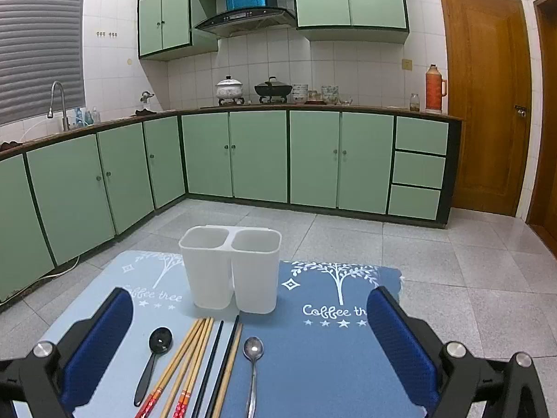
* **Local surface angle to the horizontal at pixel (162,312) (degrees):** 0°
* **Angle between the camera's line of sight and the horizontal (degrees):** 22°
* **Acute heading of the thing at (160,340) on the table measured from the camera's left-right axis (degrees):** 86°
